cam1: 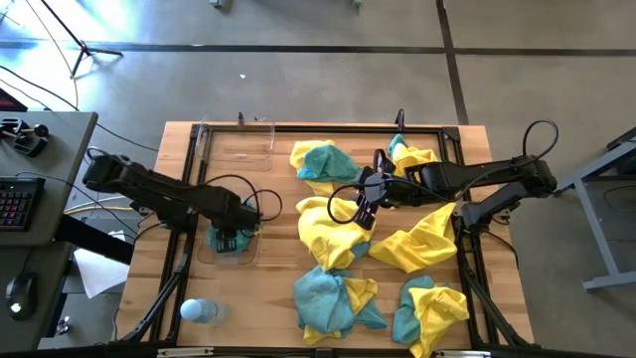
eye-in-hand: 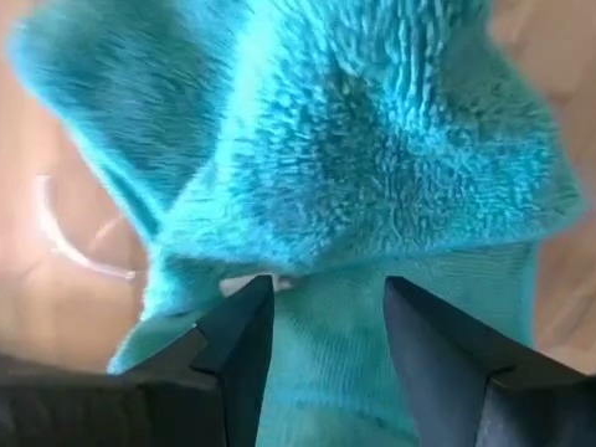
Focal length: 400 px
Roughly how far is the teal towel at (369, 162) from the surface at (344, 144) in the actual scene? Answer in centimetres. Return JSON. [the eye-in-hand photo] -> {"result_cm": 0.9}
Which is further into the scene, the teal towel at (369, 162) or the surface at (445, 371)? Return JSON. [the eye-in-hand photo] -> {"result": "teal towel at (369, 162)"}
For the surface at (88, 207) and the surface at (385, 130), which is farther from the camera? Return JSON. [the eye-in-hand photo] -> {"result": "surface at (88, 207)"}
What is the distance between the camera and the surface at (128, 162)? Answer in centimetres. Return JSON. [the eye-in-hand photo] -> {"result_cm": 13.1}
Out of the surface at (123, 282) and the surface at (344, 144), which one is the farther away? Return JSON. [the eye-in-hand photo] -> {"result": "surface at (123, 282)"}
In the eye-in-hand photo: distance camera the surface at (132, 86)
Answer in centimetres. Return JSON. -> {"result_cm": 12.2}
